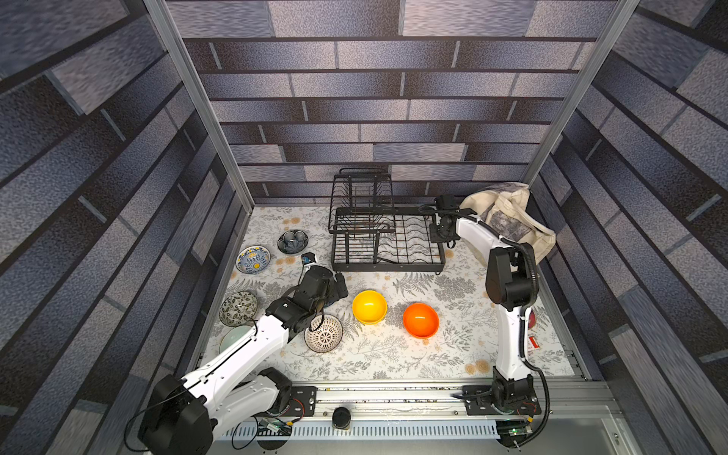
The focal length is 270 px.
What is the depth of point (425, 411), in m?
0.74
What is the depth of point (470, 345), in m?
0.85
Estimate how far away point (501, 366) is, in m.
0.66
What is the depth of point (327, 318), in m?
0.86
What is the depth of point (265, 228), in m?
1.16
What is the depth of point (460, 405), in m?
0.75
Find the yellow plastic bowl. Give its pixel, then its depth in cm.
(369, 307), 89.9 cm
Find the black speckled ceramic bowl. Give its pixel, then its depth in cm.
(242, 307), 92.1 cm
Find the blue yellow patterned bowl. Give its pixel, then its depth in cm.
(253, 259), 104.0 cm
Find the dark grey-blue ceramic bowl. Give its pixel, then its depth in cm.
(291, 241), 108.2 cm
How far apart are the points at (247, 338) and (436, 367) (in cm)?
56.3
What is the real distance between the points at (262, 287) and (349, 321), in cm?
34.0
